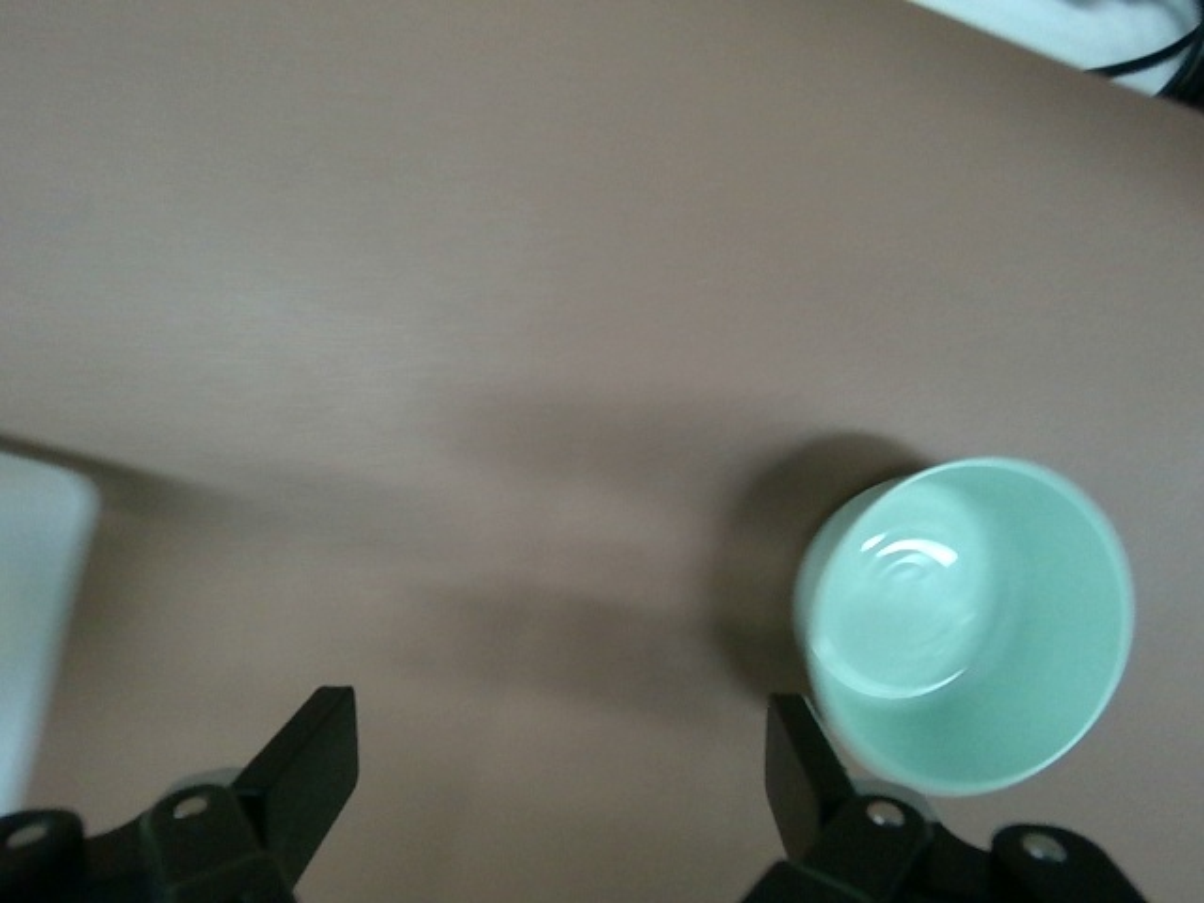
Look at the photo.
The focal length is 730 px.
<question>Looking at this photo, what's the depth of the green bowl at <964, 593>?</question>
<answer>30.1 centimeters</answer>
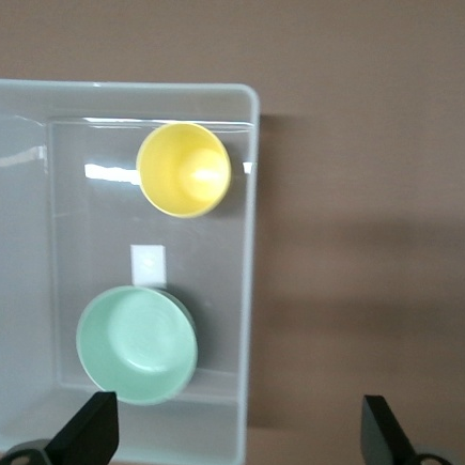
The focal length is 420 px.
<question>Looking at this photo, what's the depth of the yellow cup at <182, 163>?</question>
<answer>41.6 centimeters</answer>
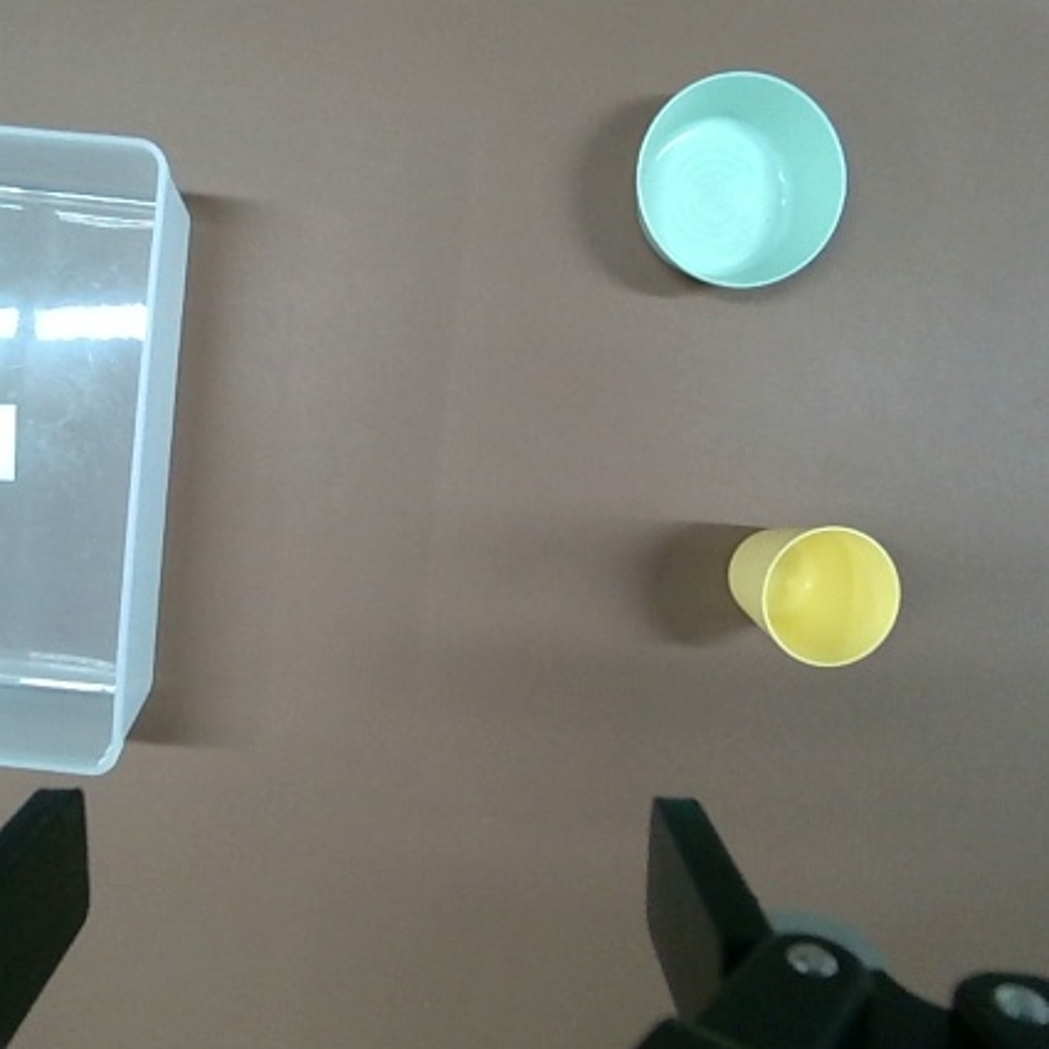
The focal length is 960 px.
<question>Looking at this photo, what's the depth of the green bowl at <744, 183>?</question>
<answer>58.0 centimeters</answer>
